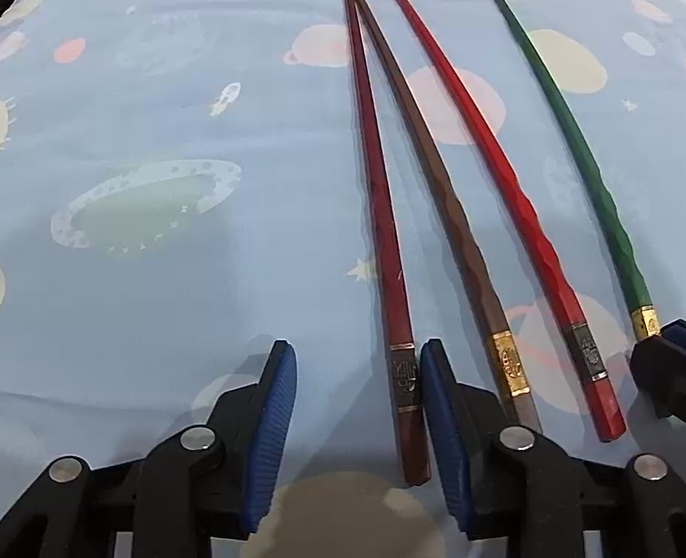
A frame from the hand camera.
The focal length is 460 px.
Operator: camera to the dark red chopstick @ [381, 213] distance pls
(A) 1155 millimeters
(B) 587 millimeters
(C) 151 millimeters
(D) 298 millimeters
Robot: C
Operator: How far are the spot at pixel [108, 421] and the spot at pixel [101, 497] from each other?
(A) 30 millimeters
(B) 56 millimeters
Robot: B
Operator: How much distance lies between the spot at pixel [191, 26] and the dark red chopstick @ [381, 213], point to point?
(A) 149 millimeters
(B) 61 millimeters
(C) 95 millimeters
Robot: A
Operator: What depth does the camera see the spot at pixel [306, 268] at?
(A) 144 millimeters
(B) 225 millimeters
(C) 92 millimeters
(D) 353 millimeters
Robot: A
Operator: How far is the spot at pixel [108, 421] from where the picture was taken?
(A) 71 millimeters
(B) 118 millimeters
(C) 327 millimeters
(D) 197 millimeters
Robot: B
Operator: Measure how far the spot at pixel [306, 268] and the spot at pixel [619, 75] are from each other.
(A) 285 millimeters
(B) 202 millimeters
Robot: B
